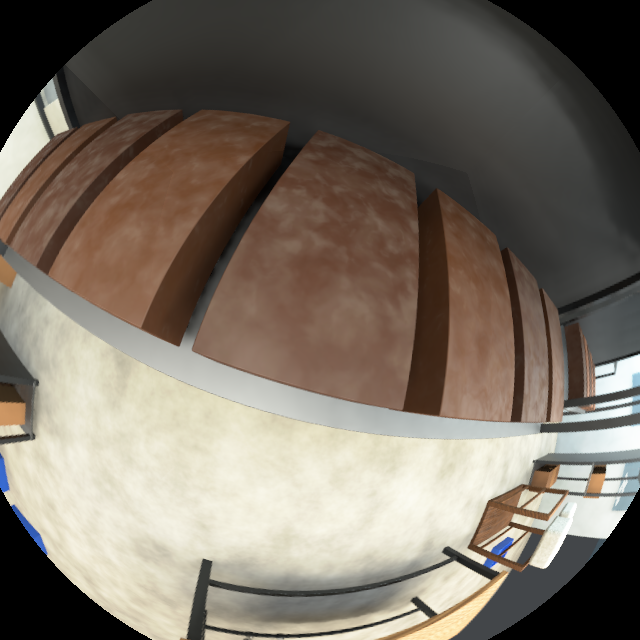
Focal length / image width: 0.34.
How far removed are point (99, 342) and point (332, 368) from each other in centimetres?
158.5

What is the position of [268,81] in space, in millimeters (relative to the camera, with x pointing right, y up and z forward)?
(-115, 532, 263)

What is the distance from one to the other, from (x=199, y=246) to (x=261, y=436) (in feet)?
3.66

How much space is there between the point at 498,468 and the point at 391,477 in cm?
164.9

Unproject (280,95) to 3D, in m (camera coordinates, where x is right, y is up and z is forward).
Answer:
(-0.090, 0.512, 0.300)

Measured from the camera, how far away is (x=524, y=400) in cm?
28.6

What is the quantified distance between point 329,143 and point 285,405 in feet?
1.53

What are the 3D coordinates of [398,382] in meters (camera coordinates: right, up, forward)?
(0.084, -0.067, 0.216)

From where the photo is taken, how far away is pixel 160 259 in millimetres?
180

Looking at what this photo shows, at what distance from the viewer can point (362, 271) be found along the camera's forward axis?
0.788 feet

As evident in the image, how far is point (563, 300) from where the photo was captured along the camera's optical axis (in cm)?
54.4

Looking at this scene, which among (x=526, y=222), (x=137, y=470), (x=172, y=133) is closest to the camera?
(x=172, y=133)

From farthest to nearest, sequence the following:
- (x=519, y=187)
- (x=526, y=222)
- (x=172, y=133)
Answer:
1. (x=526, y=222)
2. (x=519, y=187)
3. (x=172, y=133)

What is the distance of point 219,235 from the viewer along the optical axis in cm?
28.3

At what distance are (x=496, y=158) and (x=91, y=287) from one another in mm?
767

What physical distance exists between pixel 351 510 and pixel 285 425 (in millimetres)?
778

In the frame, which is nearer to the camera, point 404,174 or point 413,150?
point 404,174

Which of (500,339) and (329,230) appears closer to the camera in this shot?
(329,230)

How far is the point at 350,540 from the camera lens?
0.95 metres

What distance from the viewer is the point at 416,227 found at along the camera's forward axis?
29.6cm

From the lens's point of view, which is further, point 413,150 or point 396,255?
point 413,150

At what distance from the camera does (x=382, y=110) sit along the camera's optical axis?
11.77 inches

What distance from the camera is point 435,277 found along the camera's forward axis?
0.32 metres
